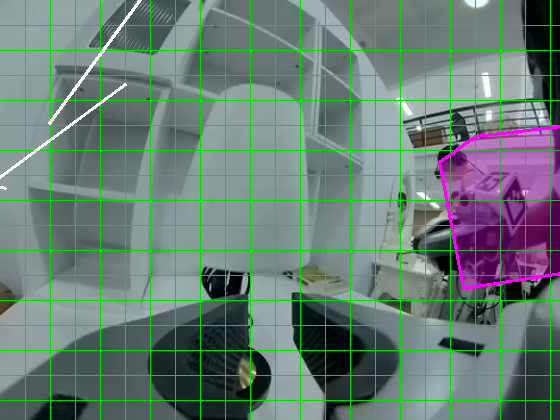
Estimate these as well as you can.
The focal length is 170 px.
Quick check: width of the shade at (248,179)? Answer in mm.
~111 millimeters.
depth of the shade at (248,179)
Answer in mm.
~129 millimeters.
